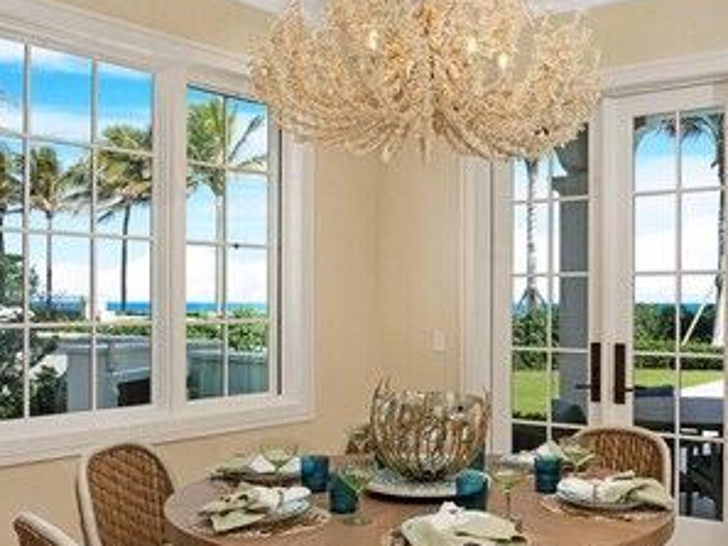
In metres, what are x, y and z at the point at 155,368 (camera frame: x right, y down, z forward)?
(-0.93, 0.44, 4.10)

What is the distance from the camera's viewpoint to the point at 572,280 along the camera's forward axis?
4.29m

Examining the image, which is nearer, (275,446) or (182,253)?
(275,446)

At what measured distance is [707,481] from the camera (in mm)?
3837

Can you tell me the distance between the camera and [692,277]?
3892 millimetres

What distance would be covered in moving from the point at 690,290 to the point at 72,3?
2.97 m

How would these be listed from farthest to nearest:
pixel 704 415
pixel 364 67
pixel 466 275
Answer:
1. pixel 466 275
2. pixel 704 415
3. pixel 364 67

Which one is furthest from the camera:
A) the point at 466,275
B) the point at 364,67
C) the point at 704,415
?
the point at 466,275

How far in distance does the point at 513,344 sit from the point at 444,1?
2.35m

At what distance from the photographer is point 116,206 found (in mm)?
4021

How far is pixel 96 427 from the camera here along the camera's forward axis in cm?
381

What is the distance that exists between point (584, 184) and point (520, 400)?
3.94 ft

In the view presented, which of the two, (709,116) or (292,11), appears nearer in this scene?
(292,11)

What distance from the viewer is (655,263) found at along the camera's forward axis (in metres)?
4.01

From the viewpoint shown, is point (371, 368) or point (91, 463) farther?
point (371, 368)

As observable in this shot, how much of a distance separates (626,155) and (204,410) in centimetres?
242

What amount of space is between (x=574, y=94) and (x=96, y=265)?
2.27 meters

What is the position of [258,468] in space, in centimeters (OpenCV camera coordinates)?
(-30, 58, 257)

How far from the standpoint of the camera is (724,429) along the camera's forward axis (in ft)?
12.4

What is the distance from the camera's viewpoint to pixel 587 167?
13.9 ft

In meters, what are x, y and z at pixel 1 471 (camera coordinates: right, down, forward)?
(-1.36, 0.76, 3.50)

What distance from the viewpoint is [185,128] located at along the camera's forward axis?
4.20 m

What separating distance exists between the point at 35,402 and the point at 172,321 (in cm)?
67
